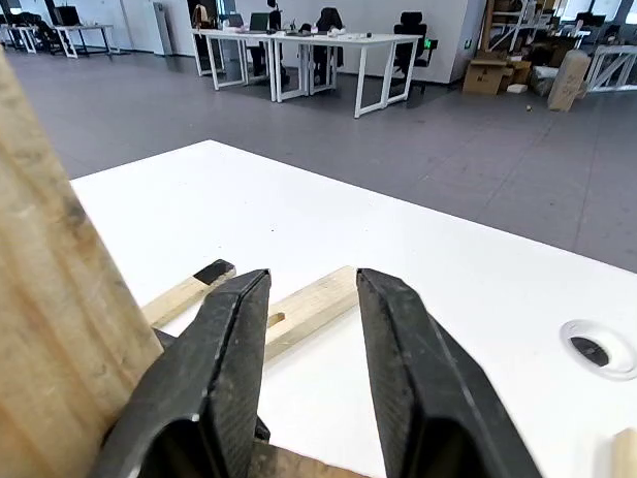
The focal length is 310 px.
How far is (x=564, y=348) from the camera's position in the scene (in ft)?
0.829

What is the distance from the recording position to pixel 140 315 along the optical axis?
6.6 centimetres

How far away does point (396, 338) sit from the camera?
63 millimetres

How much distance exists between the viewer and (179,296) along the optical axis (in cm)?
27.3

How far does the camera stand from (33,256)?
48 millimetres

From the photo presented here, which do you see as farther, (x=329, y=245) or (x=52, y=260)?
(x=329, y=245)

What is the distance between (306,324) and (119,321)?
0.630 feet

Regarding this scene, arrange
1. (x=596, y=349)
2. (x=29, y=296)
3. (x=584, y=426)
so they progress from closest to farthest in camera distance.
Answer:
(x=29, y=296)
(x=584, y=426)
(x=596, y=349)

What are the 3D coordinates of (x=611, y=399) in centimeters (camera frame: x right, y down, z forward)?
(20.9, 11.4, 21.5)

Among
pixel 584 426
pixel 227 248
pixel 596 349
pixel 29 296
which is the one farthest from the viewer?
pixel 227 248

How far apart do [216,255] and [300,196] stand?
6.55 inches

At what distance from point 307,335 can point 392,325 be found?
0.192m

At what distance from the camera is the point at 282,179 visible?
509mm

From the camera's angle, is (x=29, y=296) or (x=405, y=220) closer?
(x=29, y=296)

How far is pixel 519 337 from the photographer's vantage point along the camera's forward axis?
0.856 ft

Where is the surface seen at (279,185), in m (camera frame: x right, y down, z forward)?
(-0.061, -0.083, 0.491)

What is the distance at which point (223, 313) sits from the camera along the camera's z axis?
0.226 ft

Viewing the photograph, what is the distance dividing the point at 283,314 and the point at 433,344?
0.653 ft

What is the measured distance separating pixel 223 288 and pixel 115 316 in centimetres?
2.5

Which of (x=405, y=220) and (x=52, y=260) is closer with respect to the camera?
(x=52, y=260)

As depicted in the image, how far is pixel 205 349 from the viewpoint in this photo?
6.1 cm

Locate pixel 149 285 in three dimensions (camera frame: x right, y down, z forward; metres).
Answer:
(-0.163, 0.045, 0.300)

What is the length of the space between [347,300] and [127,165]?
18.76 inches
